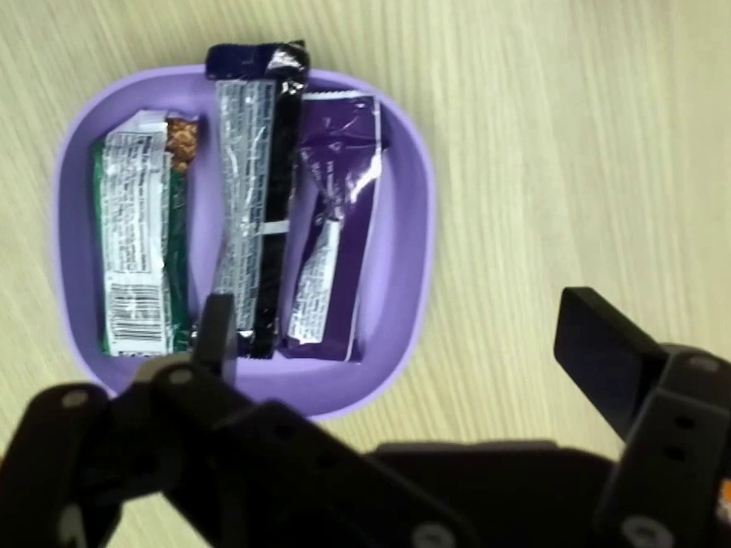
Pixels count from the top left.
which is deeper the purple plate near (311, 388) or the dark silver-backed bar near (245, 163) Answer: The purple plate lies farther out.
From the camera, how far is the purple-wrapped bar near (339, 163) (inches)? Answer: About 10.7 in.
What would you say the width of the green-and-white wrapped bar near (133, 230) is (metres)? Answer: I'd put it at 0.042 m.
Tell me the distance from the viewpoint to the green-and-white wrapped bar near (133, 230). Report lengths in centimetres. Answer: Roughly 28.8 cm from the viewpoint.
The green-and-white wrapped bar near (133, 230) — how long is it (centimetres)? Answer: Maybe 12.5 cm.
